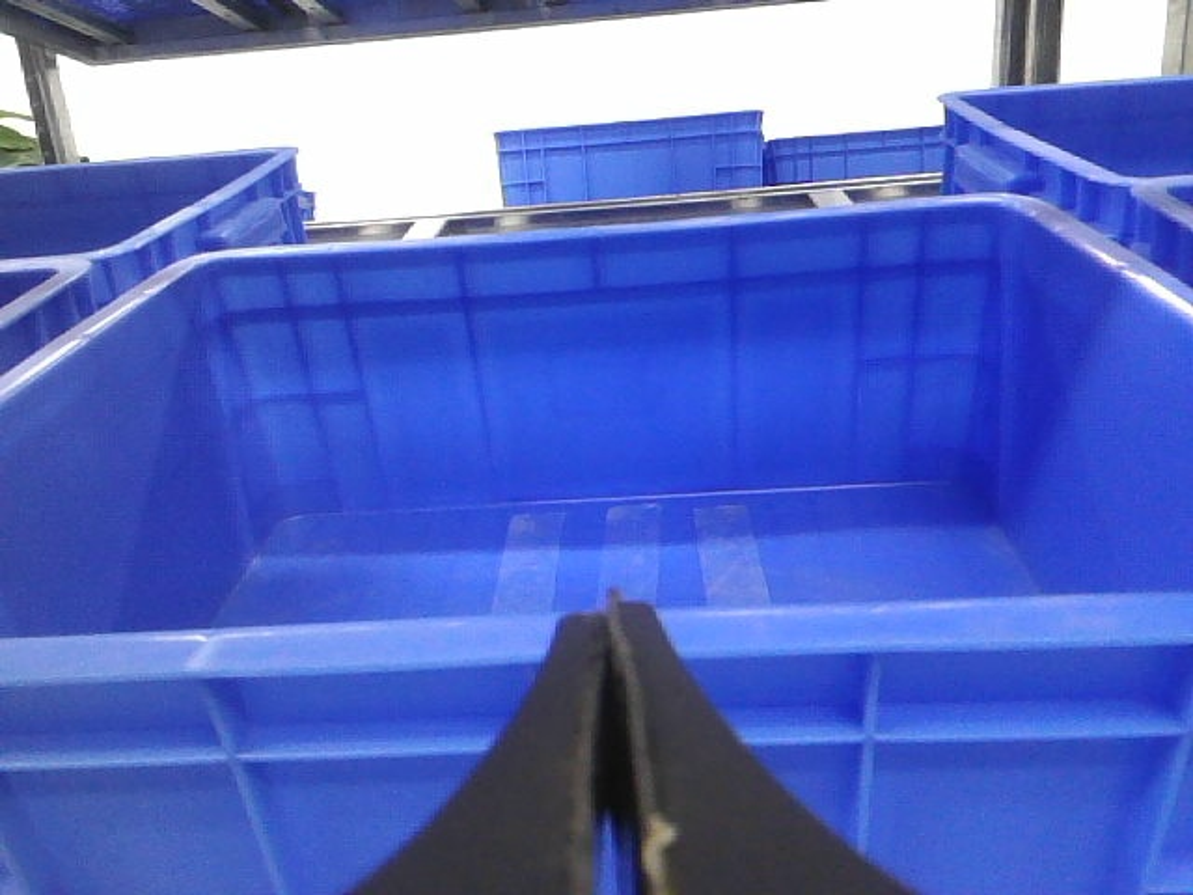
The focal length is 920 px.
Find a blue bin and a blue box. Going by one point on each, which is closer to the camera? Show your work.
Blue bin: pixel (698, 153), depth ≈ 150.2 cm
Blue box: pixel (914, 150), depth ≈ 182.5 cm
Depths: 150.2 < 182.5
Answer: blue bin
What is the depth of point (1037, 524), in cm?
44.0
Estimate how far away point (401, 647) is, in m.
0.193
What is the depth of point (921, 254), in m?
0.465
